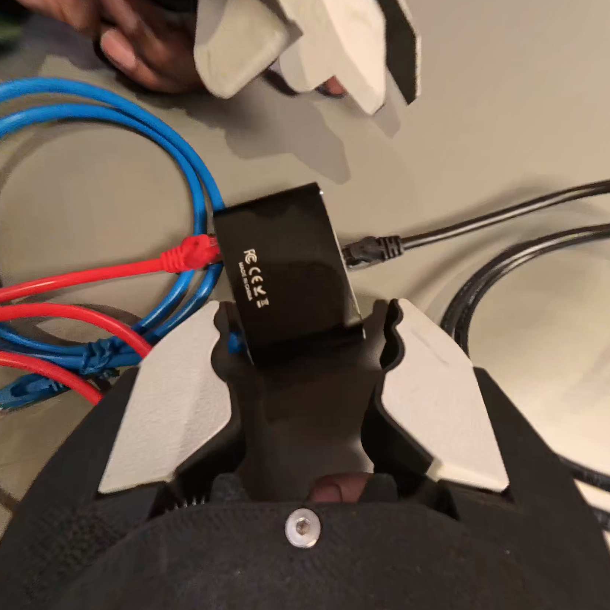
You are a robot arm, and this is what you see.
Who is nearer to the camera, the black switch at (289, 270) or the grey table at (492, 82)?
I'd say the black switch.
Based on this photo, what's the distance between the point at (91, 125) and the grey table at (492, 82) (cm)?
That's roughly 22.6 cm.
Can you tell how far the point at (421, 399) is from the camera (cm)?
It's 7.6 cm away.
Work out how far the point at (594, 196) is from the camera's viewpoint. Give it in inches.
Roughly 6.0 in from the viewpoint.
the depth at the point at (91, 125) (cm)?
About 17.9 cm from the camera.
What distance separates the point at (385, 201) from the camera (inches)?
The point at (385, 201) sits about 6.3 in away.
